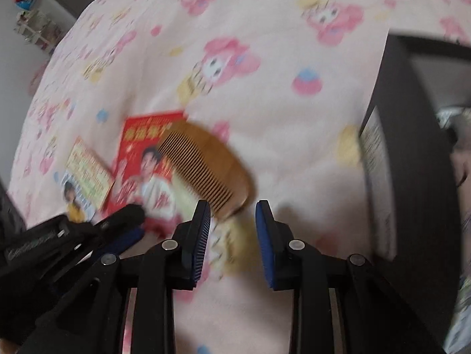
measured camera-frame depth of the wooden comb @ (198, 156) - 18.6 cm
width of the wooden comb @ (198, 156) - 4.9 cm
